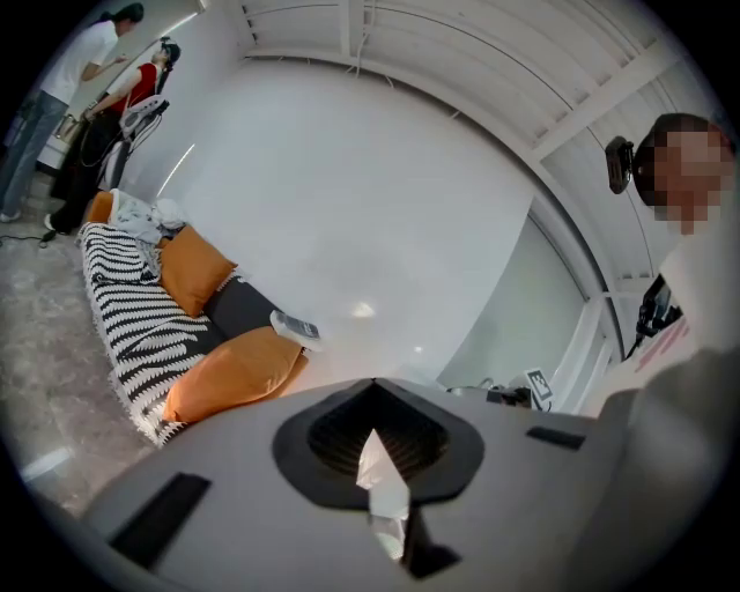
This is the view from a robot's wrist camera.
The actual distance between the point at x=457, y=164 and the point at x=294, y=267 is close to 116.6 cm.
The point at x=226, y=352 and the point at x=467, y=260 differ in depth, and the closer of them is the point at x=226, y=352.
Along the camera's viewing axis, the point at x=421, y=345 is 86.7 cm out.
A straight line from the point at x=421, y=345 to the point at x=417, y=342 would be 2.4 cm long.
